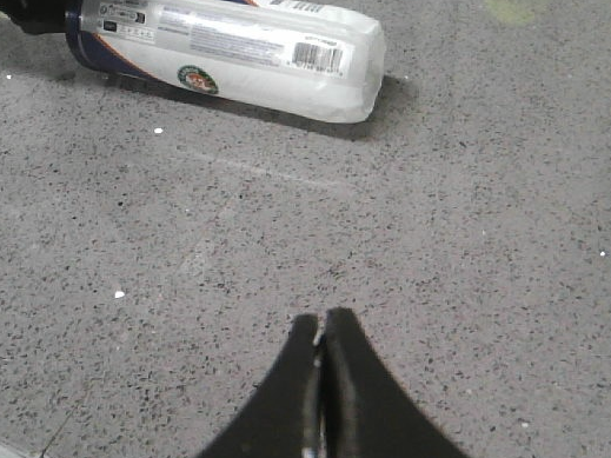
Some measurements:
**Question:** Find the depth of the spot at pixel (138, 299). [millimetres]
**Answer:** 326 millimetres.

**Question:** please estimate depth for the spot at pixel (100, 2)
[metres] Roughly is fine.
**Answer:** 0.40 metres.

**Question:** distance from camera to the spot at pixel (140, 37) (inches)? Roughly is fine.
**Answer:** 15 inches.

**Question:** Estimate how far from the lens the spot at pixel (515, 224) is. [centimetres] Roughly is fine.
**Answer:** 34 centimetres.

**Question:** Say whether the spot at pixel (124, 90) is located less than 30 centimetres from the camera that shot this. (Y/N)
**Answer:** N.

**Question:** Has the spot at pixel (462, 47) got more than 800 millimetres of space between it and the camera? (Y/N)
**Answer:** N.

